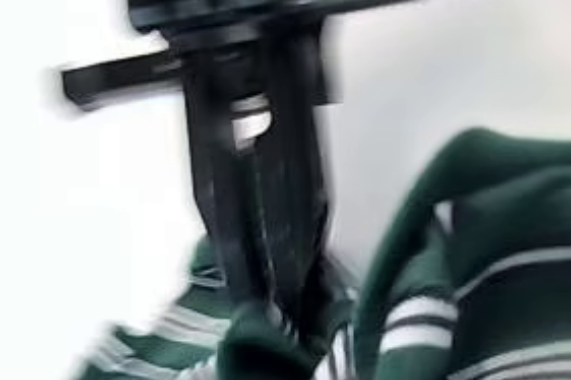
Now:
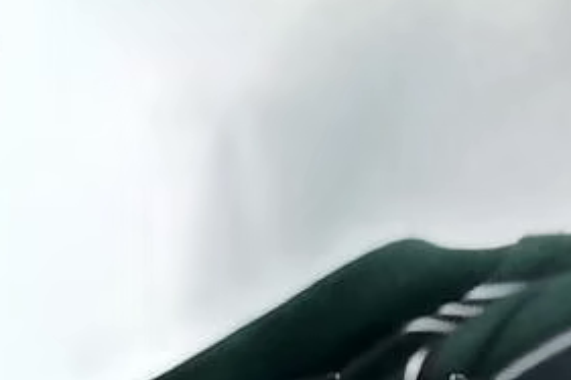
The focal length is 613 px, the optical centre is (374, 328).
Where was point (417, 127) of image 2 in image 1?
[462, 90]
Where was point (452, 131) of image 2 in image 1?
[484, 95]
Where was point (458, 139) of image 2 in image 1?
[486, 100]
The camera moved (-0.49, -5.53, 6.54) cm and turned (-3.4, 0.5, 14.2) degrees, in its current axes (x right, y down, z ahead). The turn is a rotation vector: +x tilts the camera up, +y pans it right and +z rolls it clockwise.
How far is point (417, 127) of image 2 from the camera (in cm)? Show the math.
In image 1: (462, 90)
Lens distortion: small
Corrected for the turn = (462, 90) rotated by (3.4, -0.5, -14.2) degrees = (392, 33)
Shift in y = 33 - 127 = -94 px
Pixels from centre = 33 - 328 = -295 px
Depth = (focal length · move down - pixels from centre · move ahead) / shift = (613 · (-5.53) - (-295) · 6.54) / (-94) = (-3389.89 - (-1929.3)) / (-94) = -1460.59 / (-94) = 15.5 cm
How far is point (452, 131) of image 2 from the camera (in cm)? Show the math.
In image 1: (484, 95)
Lens distortion: small
Corrected for the turn = (484, 95) rotated by (3.4, -0.5, -14.2) degrees = (415, 33)
Shift in y = 33 - 131 = -98 px
Pixels from centre = 33 - 328 = -295 px
Depth = (focal length · move down - pixels from centre · move ahead) / shift = (613 · (-5.53) - (-295) · 6.54) / (-98) = (-3389.89 - (-1929.3)) / (-98) = -1460.59 / (-98) = 14.9 cm
